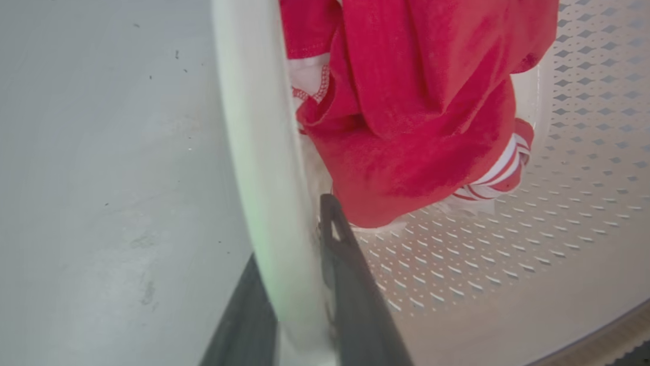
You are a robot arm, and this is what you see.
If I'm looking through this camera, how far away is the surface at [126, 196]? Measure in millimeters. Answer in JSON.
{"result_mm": 217}
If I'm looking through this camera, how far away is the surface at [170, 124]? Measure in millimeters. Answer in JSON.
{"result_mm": 210}
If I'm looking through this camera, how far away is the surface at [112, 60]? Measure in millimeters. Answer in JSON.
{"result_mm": 192}
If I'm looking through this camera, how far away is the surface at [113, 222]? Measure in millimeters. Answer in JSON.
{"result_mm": 220}
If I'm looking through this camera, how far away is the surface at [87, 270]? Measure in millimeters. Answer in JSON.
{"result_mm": 225}
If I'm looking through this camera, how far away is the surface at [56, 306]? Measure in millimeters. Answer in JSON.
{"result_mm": 227}
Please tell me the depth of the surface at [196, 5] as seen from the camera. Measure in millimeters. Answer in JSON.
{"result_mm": 193}
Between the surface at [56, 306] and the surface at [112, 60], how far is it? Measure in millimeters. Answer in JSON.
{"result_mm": 210}
